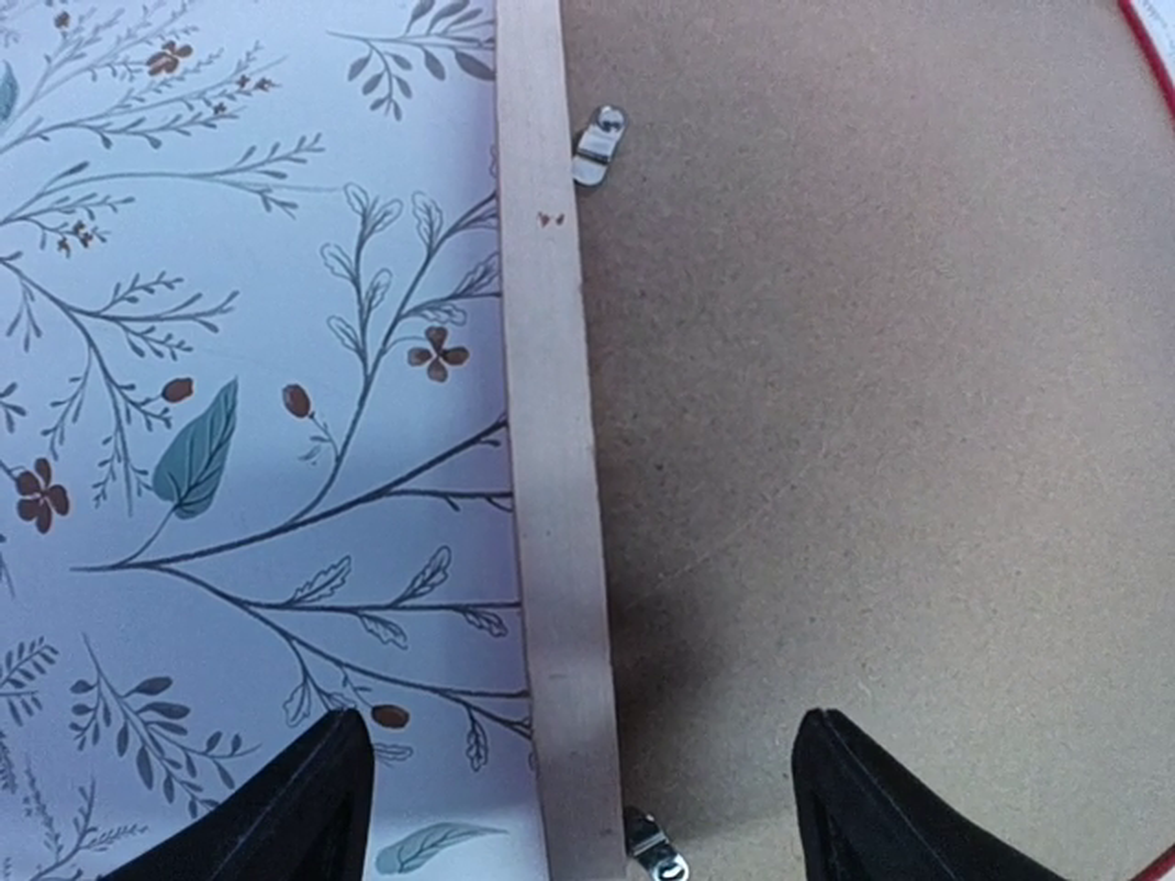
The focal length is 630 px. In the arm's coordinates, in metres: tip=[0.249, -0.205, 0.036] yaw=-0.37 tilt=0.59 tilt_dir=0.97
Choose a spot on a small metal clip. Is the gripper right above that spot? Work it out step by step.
Small metal clip: pixel (597, 145)
Spot straight below the gripper: (571, 719)
Gap right in the picture ~ 0.008 m
Gap up in the picture ~ 0.123 m
Picture right, in the arm's axes = (cos(yaw), sin(yaw)) = (cos(-0.37), sin(-0.37)) = (0.932, -0.362)
Picture up, in the arm's axes = (-sin(yaw), cos(yaw)) = (0.362, 0.932)
Move = gap right * picture right + gap up * picture up = 0.008 * (0.932, -0.362) + 0.123 * (0.362, 0.932) = (0.052, 0.112) m
Target = tip + move = (0.249, -0.205) + (0.052, 0.112) = (0.301, -0.093) m
Length of the move = sqrt(0.052**2 + 0.112**2) = 0.123 m
Lined up (within 0.02 m)? 0.123 >= 0.02, so no
